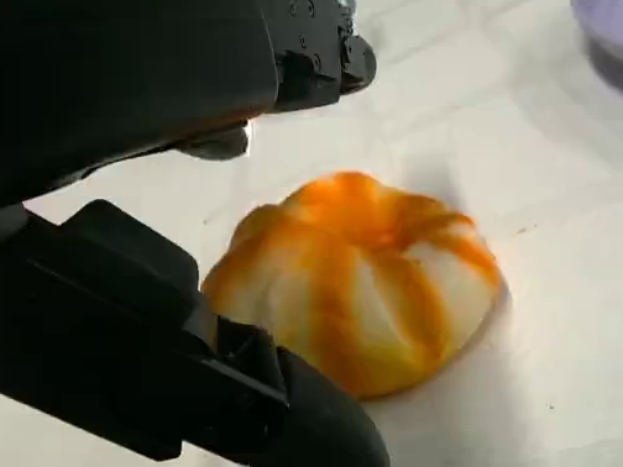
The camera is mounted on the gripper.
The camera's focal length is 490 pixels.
camera-to-point (561, 229) distance	19.1 cm
estimated depth of point (593, 73)	24.6 cm
closest between point (362, 136) and point (555, 439)	Point (555, 439)
camera-to-point (433, 183) distance	24.1 cm
measured depth of point (456, 69)	30.5 cm
point (459, 367) depth from viewpoint	17.0 cm
